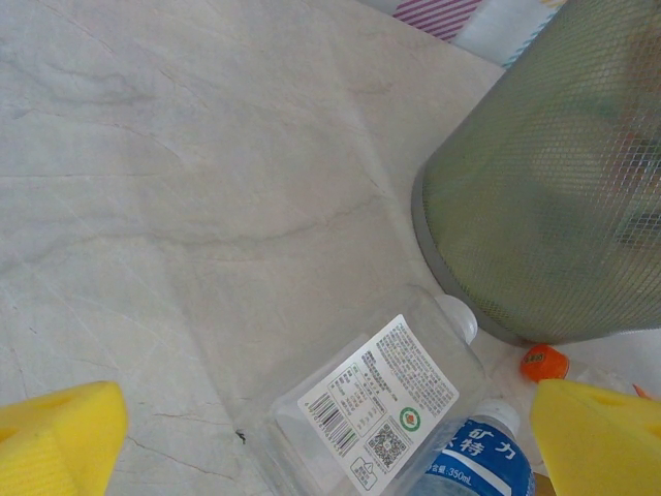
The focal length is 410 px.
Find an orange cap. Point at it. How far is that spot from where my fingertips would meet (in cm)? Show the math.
Where the fingertips would meet: at (328, 402), depth ≈ 9.3 cm
Orange cap: at (543, 362), depth ≈ 31.1 cm
Forward = object depth - fingertip depth = 31.1 - 9.3 = 21.8 cm
Right of the fingertips ≈ 16.9 cm
Down from the fingertips ≈ 5.2 cm
Total distance = √(forward² + right² + down²) = √(21.8² + 16.9² + 5.2²) = 28.1 cm
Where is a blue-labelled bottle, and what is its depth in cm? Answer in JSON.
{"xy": [479, 460], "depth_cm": 22.2}
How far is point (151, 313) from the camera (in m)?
0.239
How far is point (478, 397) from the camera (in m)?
0.246
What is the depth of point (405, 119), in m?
0.408
